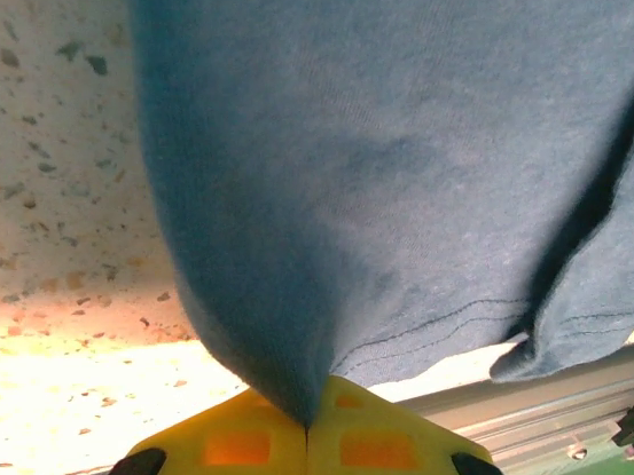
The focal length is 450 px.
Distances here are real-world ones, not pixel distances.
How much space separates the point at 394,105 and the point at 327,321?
0.047 metres

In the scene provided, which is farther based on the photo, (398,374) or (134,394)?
(398,374)

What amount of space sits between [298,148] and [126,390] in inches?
2.80

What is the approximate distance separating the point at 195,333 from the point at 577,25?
93 millimetres

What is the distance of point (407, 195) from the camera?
8.7cm

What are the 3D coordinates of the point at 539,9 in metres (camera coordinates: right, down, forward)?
(0.036, -0.037, 0.073)

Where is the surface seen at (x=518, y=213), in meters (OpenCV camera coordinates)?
(0.045, -0.005, 0.101)

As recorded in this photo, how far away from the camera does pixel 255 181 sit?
0.074 meters

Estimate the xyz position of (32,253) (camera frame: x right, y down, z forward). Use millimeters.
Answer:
(-46, 3, 71)

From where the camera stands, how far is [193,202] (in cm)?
7.2

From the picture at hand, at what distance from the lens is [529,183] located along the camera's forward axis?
97 millimetres

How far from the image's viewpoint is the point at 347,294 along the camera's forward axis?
98 mm

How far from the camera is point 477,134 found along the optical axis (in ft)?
0.273

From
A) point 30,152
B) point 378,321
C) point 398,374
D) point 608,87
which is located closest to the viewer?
point 30,152

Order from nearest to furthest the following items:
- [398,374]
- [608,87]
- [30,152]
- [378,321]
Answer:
1. [30,152]
2. [608,87]
3. [378,321]
4. [398,374]

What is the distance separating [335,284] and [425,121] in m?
0.037

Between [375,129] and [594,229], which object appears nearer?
[375,129]

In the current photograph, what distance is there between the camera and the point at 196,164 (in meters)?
0.068

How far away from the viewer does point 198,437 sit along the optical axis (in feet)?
0.216

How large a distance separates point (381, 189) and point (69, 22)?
5.5 centimetres

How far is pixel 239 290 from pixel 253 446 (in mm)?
28

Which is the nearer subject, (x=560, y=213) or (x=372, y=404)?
(x=372, y=404)

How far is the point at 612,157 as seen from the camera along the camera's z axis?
0.100 metres
